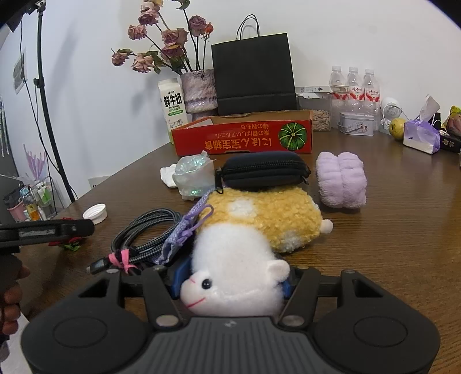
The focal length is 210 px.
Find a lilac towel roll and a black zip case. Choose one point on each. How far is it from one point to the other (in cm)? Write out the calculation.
Lilac towel roll: at (341, 180), depth ≈ 19.8 cm
Black zip case: at (264, 171), depth ≈ 16.4 cm
Difference across the image ≈ 8.8 cm
Depth difference = 19.8 − 16.4 = 3.4 cm
Total distance = √(difference across the image² + depth difference²) = √(8.8² + 3.4²) = 9.4 cm
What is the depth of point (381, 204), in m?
0.22
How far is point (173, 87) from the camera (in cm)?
61.6
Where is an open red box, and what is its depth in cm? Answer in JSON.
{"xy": [245, 138], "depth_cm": 43.7}
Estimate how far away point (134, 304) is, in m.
0.15
